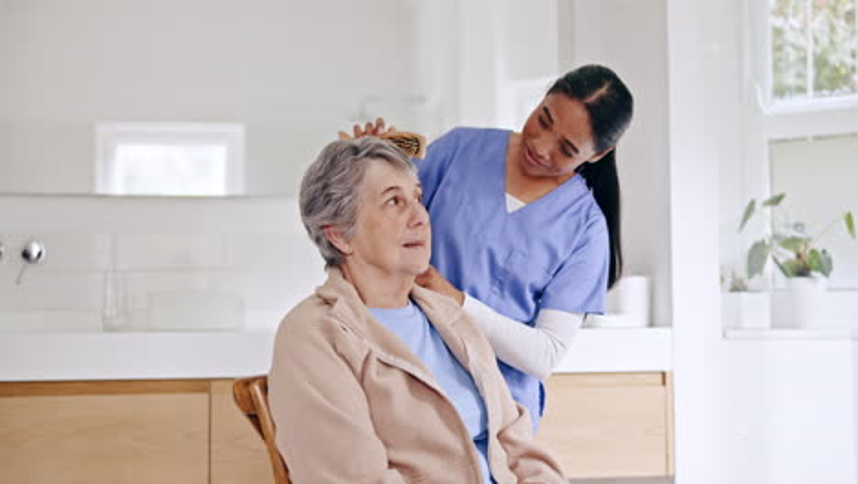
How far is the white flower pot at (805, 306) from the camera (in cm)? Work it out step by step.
Endpoints: (805, 277), (805, 329)
Real size ≈ 12.2 cm
Apparent size = 329 - 277 = 52 px
Focal length ≈ 1060 px
Depth = focal length * real size / apparent size = 1060 * 12.2 / 52 = 248.7 cm
